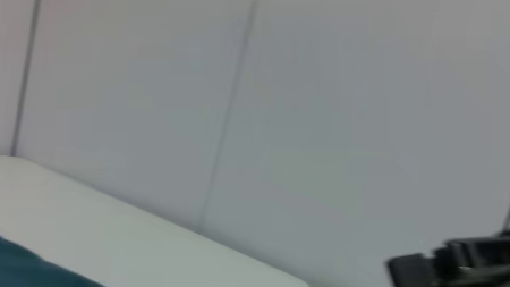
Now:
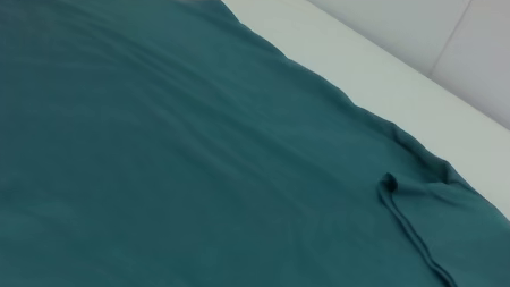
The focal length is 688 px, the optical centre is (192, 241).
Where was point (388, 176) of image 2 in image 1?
out of view
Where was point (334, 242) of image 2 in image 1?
out of view
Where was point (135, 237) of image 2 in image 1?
out of view
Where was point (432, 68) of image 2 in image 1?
[201, 223]
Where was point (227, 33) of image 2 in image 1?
out of view
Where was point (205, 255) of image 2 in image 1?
out of view
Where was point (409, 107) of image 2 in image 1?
[182, 277]
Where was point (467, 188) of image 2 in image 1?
out of view
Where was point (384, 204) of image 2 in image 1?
out of view
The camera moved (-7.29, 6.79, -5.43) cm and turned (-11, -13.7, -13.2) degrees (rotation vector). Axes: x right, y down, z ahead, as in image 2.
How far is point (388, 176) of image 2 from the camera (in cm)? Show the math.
Same point in image 1: out of view, so can't triangulate
Depth: about 52.6 cm
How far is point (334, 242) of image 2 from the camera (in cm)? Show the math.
Same point in image 1: out of view, so can't triangulate
Depth: about 42.3 cm
